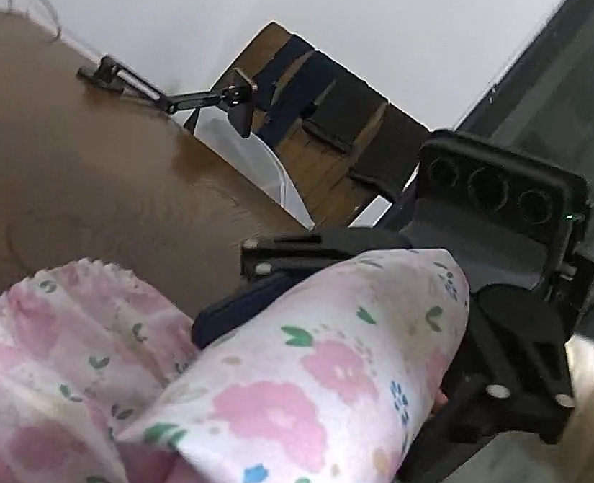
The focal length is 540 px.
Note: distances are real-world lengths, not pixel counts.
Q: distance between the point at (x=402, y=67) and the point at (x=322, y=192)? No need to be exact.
Around 486mm.
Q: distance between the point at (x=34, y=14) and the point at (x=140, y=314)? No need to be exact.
Around 670mm.
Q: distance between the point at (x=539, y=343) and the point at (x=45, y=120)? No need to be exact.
Around 380mm.
